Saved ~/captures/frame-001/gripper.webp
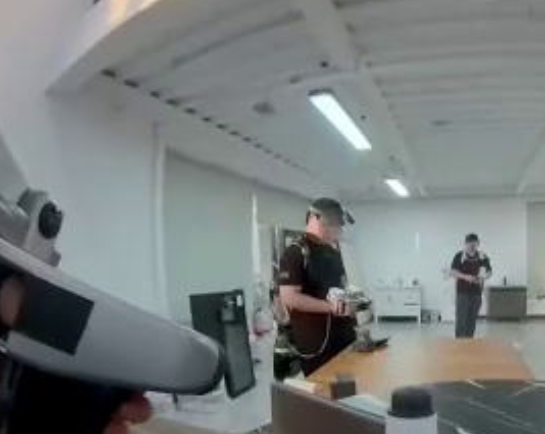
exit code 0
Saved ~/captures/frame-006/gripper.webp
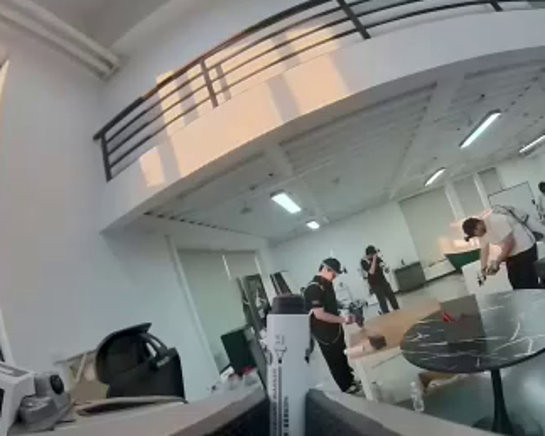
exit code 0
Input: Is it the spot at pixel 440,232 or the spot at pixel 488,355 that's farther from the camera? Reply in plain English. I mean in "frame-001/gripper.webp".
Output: Between the spot at pixel 440,232 and the spot at pixel 488,355, the greater distance from the camera belongs to the spot at pixel 440,232.
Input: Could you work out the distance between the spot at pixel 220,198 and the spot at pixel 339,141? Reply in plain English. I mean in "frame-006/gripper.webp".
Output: As the crow flies, the spot at pixel 220,198 to the spot at pixel 339,141 is 1.86 metres.
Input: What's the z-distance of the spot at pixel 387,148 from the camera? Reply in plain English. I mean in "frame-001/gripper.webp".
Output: The spot at pixel 387,148 has a depth from the camera of 3.88 metres.
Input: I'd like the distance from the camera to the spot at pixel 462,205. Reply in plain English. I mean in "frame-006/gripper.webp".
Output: The depth of the spot at pixel 462,205 is 5.57 metres.
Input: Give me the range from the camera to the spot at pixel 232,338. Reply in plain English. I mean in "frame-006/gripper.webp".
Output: From the lens, the spot at pixel 232,338 is about 3.52 metres away.
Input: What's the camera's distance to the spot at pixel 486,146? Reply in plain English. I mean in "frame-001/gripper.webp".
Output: The spot at pixel 486,146 has a depth from the camera of 3.58 metres.
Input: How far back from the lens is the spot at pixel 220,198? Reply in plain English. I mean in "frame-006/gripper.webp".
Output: The spot at pixel 220,198 appears at a camera distance of 3.78 metres.
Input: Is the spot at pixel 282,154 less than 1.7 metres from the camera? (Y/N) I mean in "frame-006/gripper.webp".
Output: N
